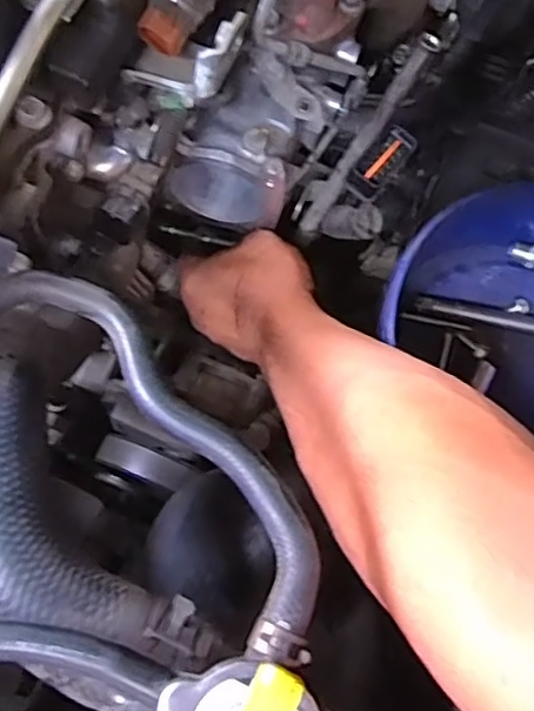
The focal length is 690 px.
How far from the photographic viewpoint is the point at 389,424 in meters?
0.307

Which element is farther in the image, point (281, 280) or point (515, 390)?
point (515, 390)

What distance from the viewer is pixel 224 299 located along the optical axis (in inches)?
17.19

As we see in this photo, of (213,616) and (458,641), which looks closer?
(458,641)

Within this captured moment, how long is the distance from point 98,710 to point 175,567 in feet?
0.392

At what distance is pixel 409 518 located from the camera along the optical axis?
10.56 inches

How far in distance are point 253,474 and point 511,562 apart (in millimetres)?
94

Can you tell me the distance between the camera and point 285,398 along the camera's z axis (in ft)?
1.230

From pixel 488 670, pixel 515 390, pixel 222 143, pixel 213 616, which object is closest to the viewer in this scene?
pixel 488 670

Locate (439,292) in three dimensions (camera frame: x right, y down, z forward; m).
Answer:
(0.120, -0.045, 0.491)

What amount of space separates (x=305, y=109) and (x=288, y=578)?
0.289 metres

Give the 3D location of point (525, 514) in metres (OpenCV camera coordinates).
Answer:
(0.094, 0.058, 0.262)

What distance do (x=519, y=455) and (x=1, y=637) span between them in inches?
8.19

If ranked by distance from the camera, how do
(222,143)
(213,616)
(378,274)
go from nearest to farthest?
(213,616)
(222,143)
(378,274)

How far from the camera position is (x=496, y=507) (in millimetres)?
265

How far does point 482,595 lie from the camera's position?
24.1 cm

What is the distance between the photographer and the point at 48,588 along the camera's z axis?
0.243m

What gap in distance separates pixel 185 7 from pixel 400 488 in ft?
0.825

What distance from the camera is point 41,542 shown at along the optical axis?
0.828 ft

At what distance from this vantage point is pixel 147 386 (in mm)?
272

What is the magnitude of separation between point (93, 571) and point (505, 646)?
0.146m

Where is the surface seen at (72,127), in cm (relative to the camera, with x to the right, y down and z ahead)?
(-9.9, -11.6, 34.1)

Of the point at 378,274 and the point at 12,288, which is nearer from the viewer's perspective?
the point at 12,288
